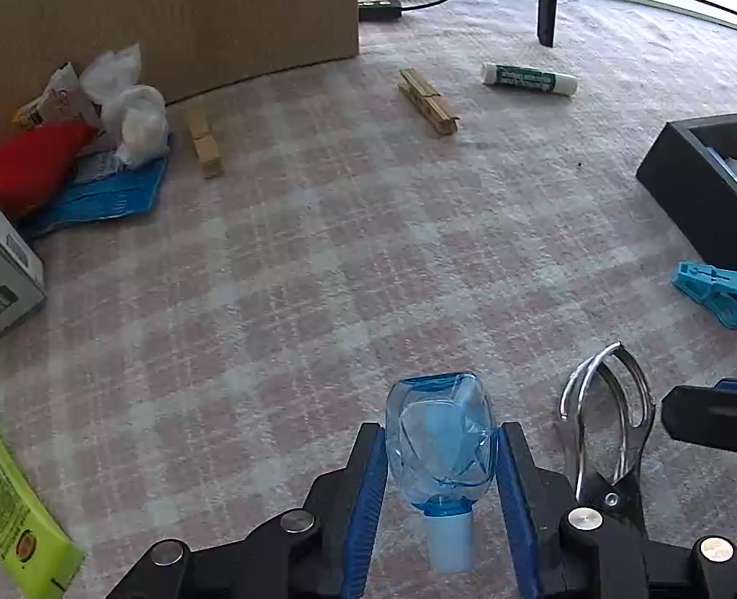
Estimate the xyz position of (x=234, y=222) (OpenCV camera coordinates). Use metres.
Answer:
(-0.066, -0.038, 0.208)

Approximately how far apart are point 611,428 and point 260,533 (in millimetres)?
148

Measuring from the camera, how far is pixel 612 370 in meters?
0.170

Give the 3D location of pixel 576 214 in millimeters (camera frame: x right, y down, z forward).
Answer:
(110, -47, 214)

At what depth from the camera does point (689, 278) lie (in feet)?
0.596

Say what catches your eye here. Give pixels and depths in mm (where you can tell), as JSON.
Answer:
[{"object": "small clear blue bottle", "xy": [442, 451]}, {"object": "red pouch", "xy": [2, 173]}, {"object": "green-and-white balm stick", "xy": [527, 77], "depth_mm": 261}]

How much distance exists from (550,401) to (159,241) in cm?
19.6

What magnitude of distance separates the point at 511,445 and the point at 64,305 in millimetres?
212

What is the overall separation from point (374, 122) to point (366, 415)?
0.169m

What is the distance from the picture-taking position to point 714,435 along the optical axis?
0.319 feet

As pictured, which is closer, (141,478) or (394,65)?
(141,478)

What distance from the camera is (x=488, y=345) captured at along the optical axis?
0.580ft

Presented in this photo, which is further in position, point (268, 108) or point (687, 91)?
point (687, 91)

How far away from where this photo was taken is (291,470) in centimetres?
15.2

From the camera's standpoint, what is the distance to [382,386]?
16.8 centimetres

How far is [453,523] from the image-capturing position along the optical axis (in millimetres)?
107

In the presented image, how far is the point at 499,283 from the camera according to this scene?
0.629 ft

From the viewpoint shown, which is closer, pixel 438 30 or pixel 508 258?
pixel 508 258
